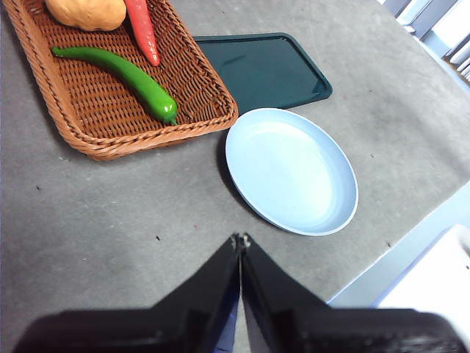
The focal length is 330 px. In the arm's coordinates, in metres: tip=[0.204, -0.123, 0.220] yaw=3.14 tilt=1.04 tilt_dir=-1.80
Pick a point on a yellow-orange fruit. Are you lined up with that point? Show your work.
Yellow-orange fruit: at (87, 11)
Spot straight below the gripper: (155, 345)
Gap right in the image ≈ -0.142 m
Gap up in the image ≈ 0.342 m
Image right, in the arm's axes = (cos(yaw), sin(yaw)) = (cos(3.14), sin(3.14)) = (-1.000, 0.002)
Image up, in the arm's axes = (-sin(yaw), cos(yaw)) = (-0.002, -1.000)
Move = gap right × image right + gap up × image up = -0.142 × (-1.000, 0.002) + 0.342 × (-0.002, -1.000) = (0.141, -0.342) m
Target = tip + move = (0.204, -0.123) + (0.141, -0.342) = (0.345, -0.465) m
Length of the move = √(0.141² + (-0.342)²) = 0.370 m
Lined up (within 0.02 m)? 0.370 ≥ 0.02, so no
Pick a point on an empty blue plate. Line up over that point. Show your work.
Empty blue plate: at (290, 169)
Spot straight below the gripper: (155, 345)
Gap right in the image ≈ 0.154 m
Gap up in the image ≈ 0.230 m
Image right, in the arm's axes = (cos(yaw), sin(yaw)) = (cos(3.14), sin(3.14)) = (-1.000, 0.002)
Image up, in the arm's axes = (-sin(yaw), cos(yaw)) = (-0.002, -1.000)
Move = gap right × image right + gap up × image up = 0.154 × (-1.000, 0.002) + 0.230 × (-0.002, -1.000) = (-0.154, -0.230) m
Target = tip + move = (0.204, -0.123) + (-0.154, -0.230) = (0.050, -0.353) m
Length of the move = √((-0.154)² + (-0.230)²) = 0.277 m
Lined up before moving (within 0.02 m)? 0.277 ≥ 0.02, so no
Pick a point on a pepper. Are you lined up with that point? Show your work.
Pepper: at (125, 71)
Spot straight below the gripper: (155, 345)
Gap right in the image ≈ -0.082 m
Gap up in the image ≈ 0.276 m
Image right, in the arm's axes = (cos(yaw), sin(yaw)) = (cos(3.14), sin(3.14)) = (-1.000, 0.002)
Image up, in the arm's axes = (-sin(yaw), cos(yaw)) = (-0.002, -1.000)
Move = gap right × image right + gap up × image up = -0.082 × (-1.000, 0.002) + 0.276 × (-0.002, -1.000) = (0.081, -0.276) m
Target = tip + move = (0.204, -0.123) + (0.081, -0.276) = (0.285, -0.399) m
Length of the move = √(0.081² + (-0.276)²) = 0.288 m
Lined up (within 0.02 m)? 0.288 ≥ 0.02, so no
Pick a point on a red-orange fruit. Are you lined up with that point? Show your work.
Red-orange fruit: at (143, 30)
Spot straight below the gripper: (155, 345)
Gap right in the image ≈ -0.077 m
Gap up in the image ≈ 0.358 m
Image right, in the arm's axes = (cos(yaw), sin(yaw)) = (cos(3.14), sin(3.14)) = (-1.000, 0.002)
Image up, in the arm's axes = (-sin(yaw), cos(yaw)) = (-0.002, -1.000)
Move = gap right × image right + gap up × image up = -0.077 × (-1.000, 0.002) + 0.358 × (-0.002, -1.000) = (0.076, -0.358) m
Target = tip + move = (0.204, -0.123) + (0.076, -0.358) = (0.280, -0.481) m
Length of the move = √(0.076² + (-0.358)²) = 0.366 m
Lined up (within 0.02 m)? 0.366 ≥ 0.02, so no
